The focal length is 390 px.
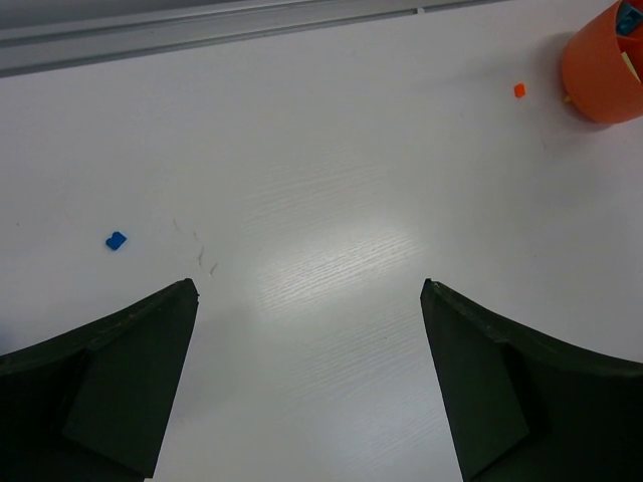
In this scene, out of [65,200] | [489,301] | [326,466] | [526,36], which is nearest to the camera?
[65,200]

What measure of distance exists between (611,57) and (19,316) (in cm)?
69.1

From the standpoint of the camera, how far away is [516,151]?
519 mm

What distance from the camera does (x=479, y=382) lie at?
9.5 centimetres

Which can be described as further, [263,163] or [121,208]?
[263,163]

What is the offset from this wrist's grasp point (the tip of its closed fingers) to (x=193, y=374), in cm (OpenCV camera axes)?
(-11.7, 10.6, 21.8)

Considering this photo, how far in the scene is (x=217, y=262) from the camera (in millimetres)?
389

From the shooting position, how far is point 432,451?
422 millimetres

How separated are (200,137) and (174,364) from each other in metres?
0.322

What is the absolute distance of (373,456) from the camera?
1.322 ft

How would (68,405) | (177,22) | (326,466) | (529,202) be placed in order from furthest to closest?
(529,202), (177,22), (326,466), (68,405)

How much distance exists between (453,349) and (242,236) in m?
0.313

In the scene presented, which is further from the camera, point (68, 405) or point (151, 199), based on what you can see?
point (151, 199)

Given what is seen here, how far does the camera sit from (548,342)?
0.280 feet

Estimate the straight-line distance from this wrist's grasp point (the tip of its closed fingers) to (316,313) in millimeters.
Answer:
266

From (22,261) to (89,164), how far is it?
0.342 feet

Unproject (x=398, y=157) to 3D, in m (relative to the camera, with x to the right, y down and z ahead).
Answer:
(0.087, -0.100, 0.466)

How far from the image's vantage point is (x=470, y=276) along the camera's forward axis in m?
0.469

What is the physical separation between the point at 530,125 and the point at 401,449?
0.445 m

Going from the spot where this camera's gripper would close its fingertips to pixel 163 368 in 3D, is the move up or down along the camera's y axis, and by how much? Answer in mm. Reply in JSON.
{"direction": "down", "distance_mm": 20}

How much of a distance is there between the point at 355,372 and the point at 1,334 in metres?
0.321

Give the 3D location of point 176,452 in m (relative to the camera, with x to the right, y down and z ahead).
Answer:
(-0.135, 0.191, 0.353)

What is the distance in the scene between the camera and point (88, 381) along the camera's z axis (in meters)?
0.083

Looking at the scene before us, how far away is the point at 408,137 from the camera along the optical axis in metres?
0.474

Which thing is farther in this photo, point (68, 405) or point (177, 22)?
point (177, 22)

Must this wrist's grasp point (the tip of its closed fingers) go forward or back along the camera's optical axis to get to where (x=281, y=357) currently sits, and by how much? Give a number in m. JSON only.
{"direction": "forward", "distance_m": 0.243}

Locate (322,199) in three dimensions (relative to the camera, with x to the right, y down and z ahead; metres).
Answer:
(-0.004, -0.046, 0.430)
